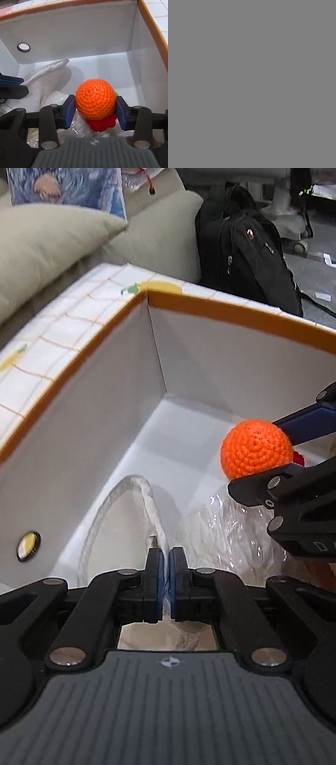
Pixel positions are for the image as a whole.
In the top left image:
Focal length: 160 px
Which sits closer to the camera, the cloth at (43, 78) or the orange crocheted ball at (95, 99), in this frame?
That would be the orange crocheted ball.
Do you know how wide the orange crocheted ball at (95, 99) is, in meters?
Probably around 0.035 m.
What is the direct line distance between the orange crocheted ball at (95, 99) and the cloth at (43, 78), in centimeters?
Just about 7.9 cm.
